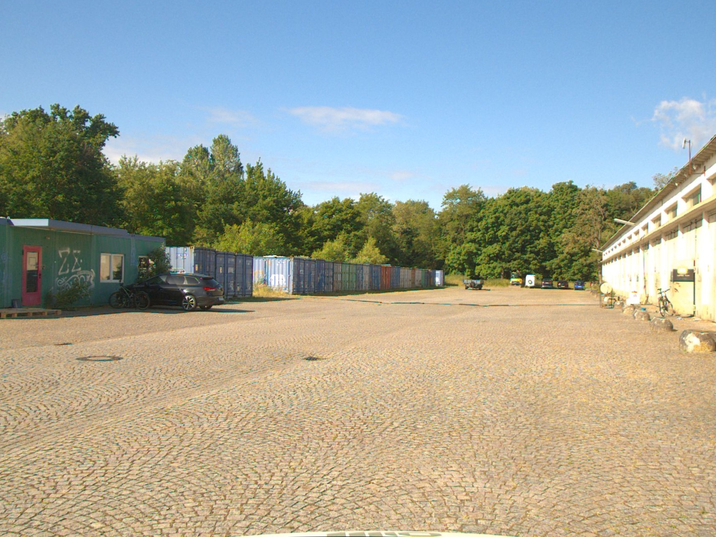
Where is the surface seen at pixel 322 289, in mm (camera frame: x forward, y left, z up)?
(57772, 2844, -1603)

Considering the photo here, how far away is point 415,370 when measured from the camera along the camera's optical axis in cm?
1220

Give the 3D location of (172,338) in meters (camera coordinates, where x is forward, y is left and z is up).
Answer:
(18.01, 4.63, -1.65)

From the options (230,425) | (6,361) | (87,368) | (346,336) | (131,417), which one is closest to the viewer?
(230,425)

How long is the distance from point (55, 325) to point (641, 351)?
1559 centimetres

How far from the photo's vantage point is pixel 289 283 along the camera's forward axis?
168 feet

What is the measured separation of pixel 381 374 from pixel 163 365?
3758 millimetres

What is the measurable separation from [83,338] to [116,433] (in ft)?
38.0

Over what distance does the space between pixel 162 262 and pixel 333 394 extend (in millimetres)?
25432

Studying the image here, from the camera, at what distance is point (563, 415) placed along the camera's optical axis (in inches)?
314

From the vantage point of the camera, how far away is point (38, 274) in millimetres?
25842

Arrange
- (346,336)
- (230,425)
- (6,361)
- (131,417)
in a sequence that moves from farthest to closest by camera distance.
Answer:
1. (346,336)
2. (6,361)
3. (131,417)
4. (230,425)

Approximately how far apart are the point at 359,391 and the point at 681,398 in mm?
4025

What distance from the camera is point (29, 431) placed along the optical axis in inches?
284

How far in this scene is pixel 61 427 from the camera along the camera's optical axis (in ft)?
24.6

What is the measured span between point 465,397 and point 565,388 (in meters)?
1.57

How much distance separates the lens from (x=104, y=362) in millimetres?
12434

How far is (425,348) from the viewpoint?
1609 centimetres

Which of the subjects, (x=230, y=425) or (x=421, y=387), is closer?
(x=230, y=425)

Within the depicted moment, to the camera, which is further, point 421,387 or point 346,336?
point 346,336

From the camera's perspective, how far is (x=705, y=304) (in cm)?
2593

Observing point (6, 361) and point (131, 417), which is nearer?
point (131, 417)

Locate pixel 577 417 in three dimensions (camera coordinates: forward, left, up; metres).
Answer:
(7.77, -2.35, -1.52)
